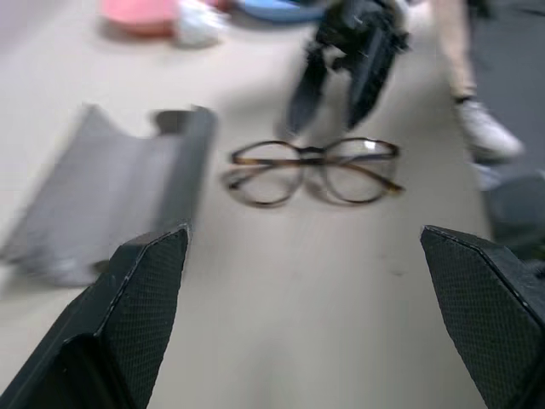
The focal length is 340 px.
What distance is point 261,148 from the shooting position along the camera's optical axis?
0.291m

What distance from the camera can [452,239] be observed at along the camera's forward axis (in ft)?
0.278

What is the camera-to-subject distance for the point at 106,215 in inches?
10.52

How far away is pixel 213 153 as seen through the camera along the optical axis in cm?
29.6

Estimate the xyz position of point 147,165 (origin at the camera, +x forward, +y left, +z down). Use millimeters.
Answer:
(292, 109, -35)

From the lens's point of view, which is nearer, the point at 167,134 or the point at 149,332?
the point at 149,332

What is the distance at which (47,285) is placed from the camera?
0.782 feet

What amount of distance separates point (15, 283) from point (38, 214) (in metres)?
0.053

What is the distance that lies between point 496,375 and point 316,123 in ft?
0.840

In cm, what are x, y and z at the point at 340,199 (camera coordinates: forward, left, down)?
(24.6, -4.9, -0.5)

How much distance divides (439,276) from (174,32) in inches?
19.22

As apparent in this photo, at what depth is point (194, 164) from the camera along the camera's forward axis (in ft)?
0.894

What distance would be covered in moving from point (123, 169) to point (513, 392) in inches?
11.77

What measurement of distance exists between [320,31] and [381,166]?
12.5 centimetres

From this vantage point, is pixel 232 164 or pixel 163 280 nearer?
pixel 163 280

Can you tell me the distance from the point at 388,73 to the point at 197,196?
17.3 centimetres

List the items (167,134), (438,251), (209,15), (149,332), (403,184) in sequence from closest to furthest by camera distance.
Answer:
(149,332) → (438,251) → (403,184) → (167,134) → (209,15)

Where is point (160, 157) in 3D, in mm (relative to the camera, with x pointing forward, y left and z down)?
(295, 99, -43)

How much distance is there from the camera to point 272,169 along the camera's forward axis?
0.898 feet

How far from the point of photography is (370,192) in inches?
9.67

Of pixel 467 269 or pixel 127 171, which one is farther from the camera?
pixel 127 171

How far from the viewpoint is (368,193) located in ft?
0.803

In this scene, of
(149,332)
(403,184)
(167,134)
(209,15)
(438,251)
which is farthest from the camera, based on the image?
(209,15)
